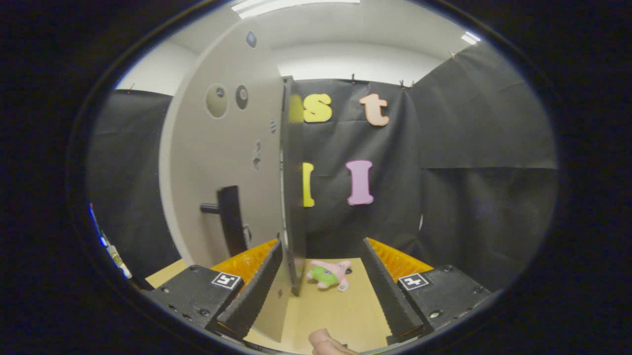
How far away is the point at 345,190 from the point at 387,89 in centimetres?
89.4

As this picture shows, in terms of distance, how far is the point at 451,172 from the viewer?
688 millimetres

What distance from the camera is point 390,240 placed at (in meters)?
0.985

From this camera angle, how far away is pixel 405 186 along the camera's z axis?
0.945 metres

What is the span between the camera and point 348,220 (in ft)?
3.240

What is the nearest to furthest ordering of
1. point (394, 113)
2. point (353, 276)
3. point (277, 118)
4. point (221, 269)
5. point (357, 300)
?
point (221, 269) < point (277, 118) < point (357, 300) < point (353, 276) < point (394, 113)

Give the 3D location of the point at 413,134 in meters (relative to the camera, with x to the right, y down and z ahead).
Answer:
(0.614, -0.379, 0.905)

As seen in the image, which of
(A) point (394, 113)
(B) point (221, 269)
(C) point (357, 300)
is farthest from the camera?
(A) point (394, 113)

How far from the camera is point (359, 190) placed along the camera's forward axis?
38.18 inches

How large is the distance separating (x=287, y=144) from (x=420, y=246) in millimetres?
1105

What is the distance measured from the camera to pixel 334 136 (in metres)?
0.958

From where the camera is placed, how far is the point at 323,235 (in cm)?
99.8

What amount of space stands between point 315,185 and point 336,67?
1082 mm

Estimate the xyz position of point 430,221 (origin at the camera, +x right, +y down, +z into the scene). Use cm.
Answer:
(69.9, 27.2, 83.6)

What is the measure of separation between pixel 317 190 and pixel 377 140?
0.525 metres

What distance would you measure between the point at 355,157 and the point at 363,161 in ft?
0.197

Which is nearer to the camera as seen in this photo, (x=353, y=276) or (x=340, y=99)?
(x=353, y=276)

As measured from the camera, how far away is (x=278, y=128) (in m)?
0.402

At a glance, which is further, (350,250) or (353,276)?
(350,250)

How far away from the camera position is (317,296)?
54.0 cm

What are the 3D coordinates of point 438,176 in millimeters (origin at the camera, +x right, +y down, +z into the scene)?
(697, -49, 782)

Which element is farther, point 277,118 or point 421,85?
point 421,85

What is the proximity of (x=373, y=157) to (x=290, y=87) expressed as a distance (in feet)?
2.288
